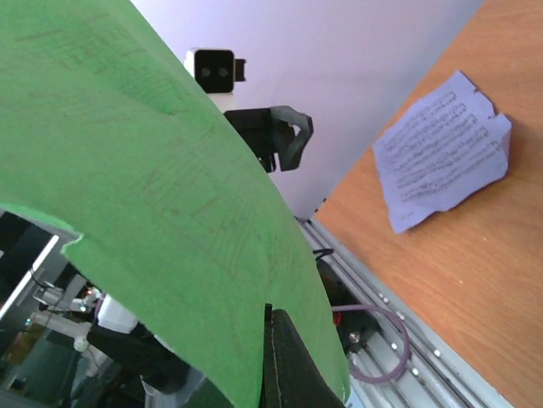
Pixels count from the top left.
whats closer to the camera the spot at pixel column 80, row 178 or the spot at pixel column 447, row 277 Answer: The spot at pixel column 80, row 178 is the nearer one.
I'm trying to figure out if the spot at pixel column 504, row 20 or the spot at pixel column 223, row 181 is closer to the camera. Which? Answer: I'd say the spot at pixel column 223, row 181.
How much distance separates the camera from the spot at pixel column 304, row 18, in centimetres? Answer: Around 74 cm.
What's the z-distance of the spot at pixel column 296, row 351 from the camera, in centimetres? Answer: Depth: 7 cm.
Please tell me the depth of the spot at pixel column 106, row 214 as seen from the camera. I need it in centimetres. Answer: Estimated at 7 cm.
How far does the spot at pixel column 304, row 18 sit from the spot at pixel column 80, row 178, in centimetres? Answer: Estimated: 78 cm.
